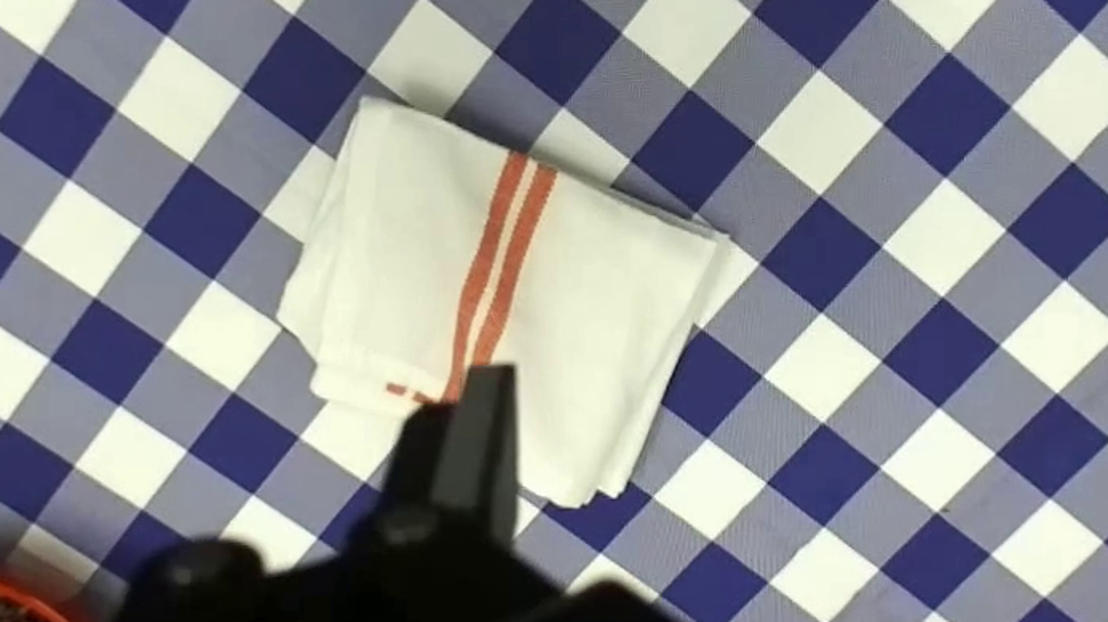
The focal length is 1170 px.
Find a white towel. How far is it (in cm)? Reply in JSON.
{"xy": [604, 292], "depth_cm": 57.5}
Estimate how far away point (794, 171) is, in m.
0.556
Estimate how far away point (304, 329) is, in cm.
58.6
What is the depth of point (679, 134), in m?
0.552
